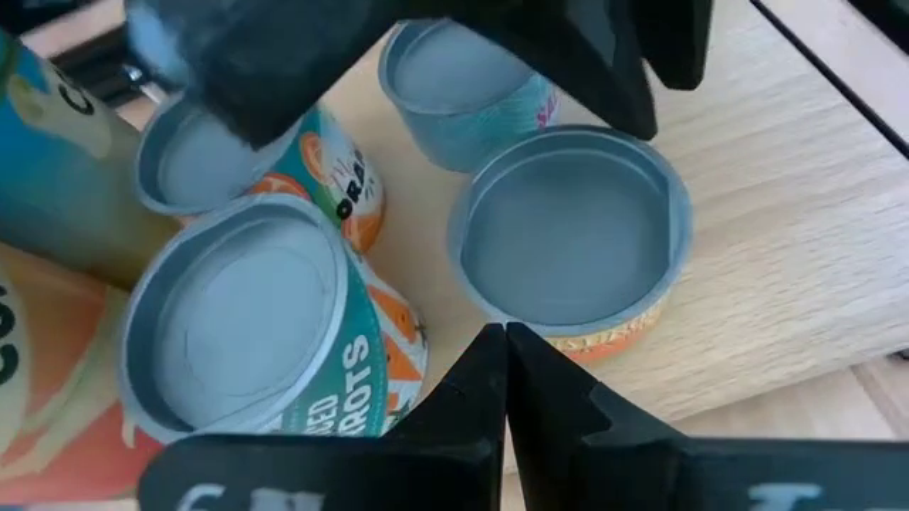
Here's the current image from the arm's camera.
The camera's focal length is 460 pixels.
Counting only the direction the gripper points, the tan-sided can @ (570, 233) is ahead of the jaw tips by 1.0 inches.
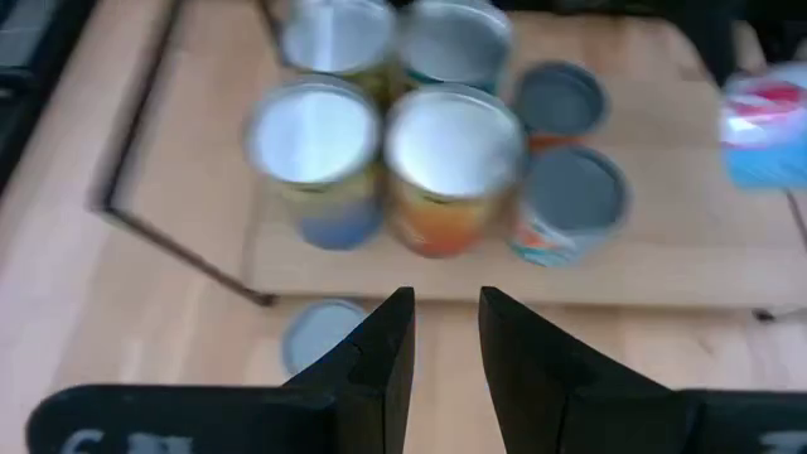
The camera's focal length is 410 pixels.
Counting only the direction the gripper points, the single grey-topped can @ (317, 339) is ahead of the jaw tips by 5.8 inches.
